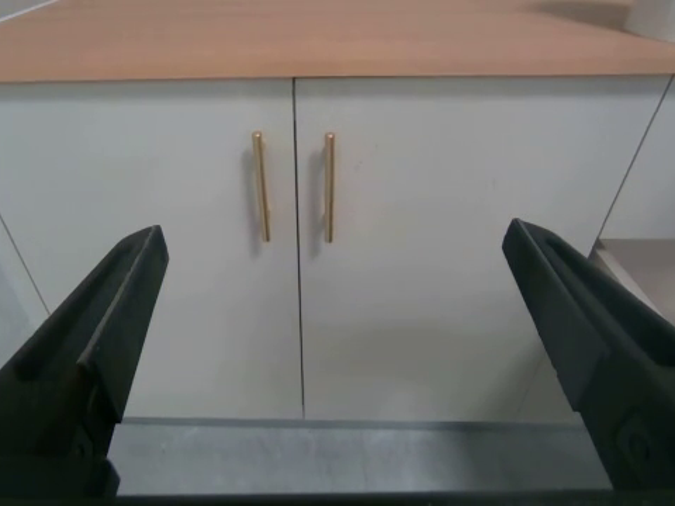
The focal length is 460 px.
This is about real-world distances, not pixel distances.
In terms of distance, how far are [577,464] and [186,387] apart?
2.677 feet

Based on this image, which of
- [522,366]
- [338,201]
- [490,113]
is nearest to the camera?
[490,113]

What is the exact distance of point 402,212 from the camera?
607 millimetres

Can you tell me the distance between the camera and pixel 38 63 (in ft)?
1.530

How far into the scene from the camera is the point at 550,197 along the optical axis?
1.974 ft

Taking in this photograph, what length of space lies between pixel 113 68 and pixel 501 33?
0.466 m

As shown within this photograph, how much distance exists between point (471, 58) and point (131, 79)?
1.198 ft

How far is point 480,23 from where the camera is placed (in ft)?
2.057

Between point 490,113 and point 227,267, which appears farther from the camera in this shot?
point 227,267

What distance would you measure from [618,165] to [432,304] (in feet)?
0.993

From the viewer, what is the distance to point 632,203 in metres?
0.622

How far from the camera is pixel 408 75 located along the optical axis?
0.490 metres

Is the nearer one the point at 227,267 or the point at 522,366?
the point at 227,267

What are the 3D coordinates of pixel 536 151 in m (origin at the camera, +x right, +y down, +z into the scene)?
(0.236, -0.122, 0.562)

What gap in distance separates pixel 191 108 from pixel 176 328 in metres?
0.372

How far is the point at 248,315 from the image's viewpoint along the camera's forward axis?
71.1 cm

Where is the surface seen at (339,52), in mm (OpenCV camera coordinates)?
(1, -221, 506)

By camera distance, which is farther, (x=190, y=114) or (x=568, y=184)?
(x=568, y=184)

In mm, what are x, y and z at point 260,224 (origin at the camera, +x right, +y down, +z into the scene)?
(-99, -36, 572)

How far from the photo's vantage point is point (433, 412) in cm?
89.1

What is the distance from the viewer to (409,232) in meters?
0.627

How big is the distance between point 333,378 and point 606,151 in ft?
1.784

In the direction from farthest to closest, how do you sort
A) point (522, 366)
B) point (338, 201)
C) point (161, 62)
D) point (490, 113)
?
point (522, 366)
point (338, 201)
point (490, 113)
point (161, 62)
